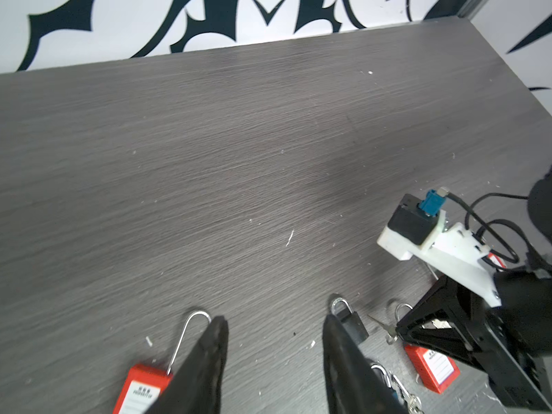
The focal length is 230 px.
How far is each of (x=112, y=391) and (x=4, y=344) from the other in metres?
0.110

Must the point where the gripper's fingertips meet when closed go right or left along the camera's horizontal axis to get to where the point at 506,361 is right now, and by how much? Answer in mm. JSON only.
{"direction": "right", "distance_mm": 161}

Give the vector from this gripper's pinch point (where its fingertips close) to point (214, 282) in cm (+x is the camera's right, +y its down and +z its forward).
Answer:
(-7.0, 3.5, 17.8)

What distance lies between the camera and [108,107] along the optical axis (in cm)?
32.1

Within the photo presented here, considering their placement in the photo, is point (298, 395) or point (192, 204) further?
point (192, 204)

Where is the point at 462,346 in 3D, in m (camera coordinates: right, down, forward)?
(0.171, 0.120, 0.220)

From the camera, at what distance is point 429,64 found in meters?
0.502

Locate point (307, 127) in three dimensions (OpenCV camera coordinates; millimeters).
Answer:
(51, -123, 377)

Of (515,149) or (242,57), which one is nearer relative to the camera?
(242,57)

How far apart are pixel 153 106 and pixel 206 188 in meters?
0.149

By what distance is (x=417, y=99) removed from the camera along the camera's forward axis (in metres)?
0.454

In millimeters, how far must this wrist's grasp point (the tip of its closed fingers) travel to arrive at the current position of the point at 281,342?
196

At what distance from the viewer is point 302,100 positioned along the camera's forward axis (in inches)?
15.58

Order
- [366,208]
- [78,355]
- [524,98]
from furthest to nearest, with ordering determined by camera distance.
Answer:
[524,98] → [366,208] → [78,355]

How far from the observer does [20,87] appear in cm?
30.4

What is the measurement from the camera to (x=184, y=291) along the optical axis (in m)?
0.265

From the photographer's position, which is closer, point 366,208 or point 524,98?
point 366,208

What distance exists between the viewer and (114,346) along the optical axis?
23.7 centimetres

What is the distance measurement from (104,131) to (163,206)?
13.3 centimetres

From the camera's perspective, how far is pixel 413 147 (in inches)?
16.08

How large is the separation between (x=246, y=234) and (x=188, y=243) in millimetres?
72

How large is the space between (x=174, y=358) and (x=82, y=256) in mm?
146

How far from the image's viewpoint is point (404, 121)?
425mm

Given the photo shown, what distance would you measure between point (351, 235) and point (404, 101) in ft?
0.965

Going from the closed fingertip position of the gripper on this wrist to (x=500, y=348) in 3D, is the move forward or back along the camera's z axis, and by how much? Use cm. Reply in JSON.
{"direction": "forward", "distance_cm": 6.8}

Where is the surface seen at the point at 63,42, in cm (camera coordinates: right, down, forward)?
(-30.6, -22.1, 31.9)

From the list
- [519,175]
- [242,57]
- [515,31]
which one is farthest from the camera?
[515,31]
